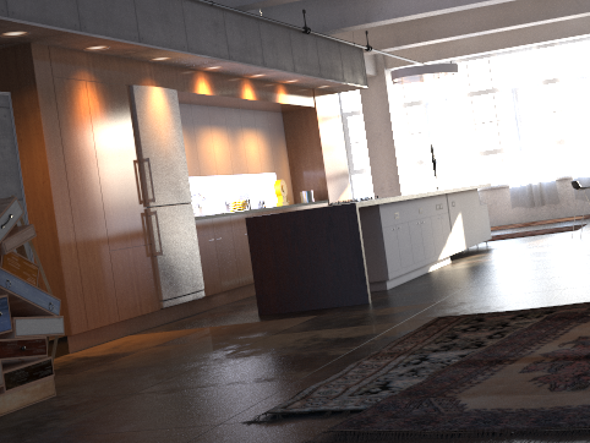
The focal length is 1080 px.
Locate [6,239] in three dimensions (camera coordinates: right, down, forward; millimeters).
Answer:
(-1762, 108, 6838)

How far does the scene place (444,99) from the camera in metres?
23.7

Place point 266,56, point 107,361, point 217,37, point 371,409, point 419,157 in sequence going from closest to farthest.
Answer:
point 371,409
point 107,361
point 217,37
point 266,56
point 419,157

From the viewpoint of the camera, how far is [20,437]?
18.9 feet

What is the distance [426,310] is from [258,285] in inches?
87.3

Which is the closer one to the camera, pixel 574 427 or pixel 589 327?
pixel 574 427

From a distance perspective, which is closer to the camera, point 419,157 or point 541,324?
point 541,324

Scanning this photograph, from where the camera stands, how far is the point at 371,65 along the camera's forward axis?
2101 cm

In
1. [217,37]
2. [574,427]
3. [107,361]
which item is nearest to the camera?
[574,427]

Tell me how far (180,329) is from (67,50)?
9.11ft

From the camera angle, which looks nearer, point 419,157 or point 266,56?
point 266,56

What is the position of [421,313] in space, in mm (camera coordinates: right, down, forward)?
(1023, 745, 8689)

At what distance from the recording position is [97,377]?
7738 mm

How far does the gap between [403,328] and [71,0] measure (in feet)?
13.2

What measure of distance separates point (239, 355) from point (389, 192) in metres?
13.8

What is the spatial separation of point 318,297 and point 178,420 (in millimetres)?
4887

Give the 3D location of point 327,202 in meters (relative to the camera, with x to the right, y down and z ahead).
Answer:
(0.49, -0.28, 16.05)

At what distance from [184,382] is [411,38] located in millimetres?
12327

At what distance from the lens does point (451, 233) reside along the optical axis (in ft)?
46.2

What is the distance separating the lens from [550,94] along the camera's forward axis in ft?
75.4

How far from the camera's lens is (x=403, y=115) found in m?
24.2

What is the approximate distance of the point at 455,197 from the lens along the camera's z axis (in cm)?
1460

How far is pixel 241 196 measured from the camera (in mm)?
15166
